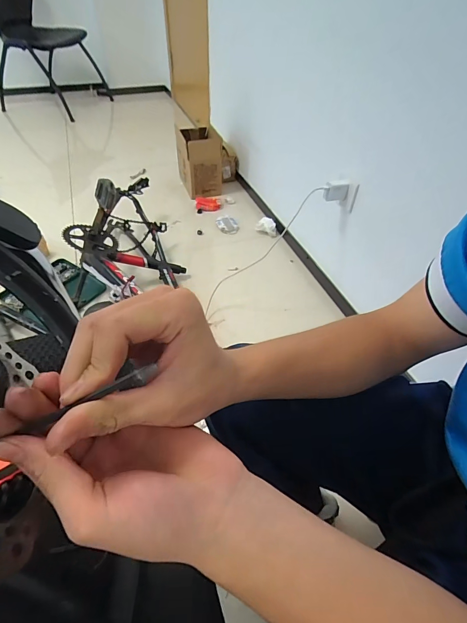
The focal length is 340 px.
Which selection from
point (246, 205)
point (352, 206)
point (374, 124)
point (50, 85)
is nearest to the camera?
point (374, 124)

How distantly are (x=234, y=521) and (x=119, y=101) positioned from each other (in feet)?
9.536

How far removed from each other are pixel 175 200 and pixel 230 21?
92.1 cm

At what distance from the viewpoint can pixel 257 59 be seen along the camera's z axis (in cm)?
92.2

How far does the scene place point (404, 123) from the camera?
727 millimetres

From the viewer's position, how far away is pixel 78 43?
2.155m

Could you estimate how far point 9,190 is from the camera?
1.767 m

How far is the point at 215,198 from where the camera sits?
5.021ft

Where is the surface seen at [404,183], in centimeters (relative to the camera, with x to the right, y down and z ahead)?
(44.4, -33.1, 88.2)

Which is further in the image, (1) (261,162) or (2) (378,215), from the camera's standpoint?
(1) (261,162)

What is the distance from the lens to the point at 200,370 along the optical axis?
19.9cm

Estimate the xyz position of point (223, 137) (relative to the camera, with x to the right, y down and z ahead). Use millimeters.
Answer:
(-46, -773, 1507)

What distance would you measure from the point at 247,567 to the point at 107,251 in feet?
3.232

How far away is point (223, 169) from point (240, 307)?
0.874 m

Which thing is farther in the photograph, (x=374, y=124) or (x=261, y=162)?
(x=261, y=162)

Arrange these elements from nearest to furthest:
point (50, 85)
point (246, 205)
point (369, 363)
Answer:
point (369, 363), point (246, 205), point (50, 85)

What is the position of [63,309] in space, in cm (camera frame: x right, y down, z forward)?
(-17.9, -0.2, 35.7)

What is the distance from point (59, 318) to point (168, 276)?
0.729 meters

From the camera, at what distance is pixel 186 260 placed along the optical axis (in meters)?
1.231

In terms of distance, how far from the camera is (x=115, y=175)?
5.990 ft

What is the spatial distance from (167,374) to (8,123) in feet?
9.310

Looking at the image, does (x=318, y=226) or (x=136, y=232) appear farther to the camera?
(x=136, y=232)

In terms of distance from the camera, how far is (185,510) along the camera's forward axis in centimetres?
16.7
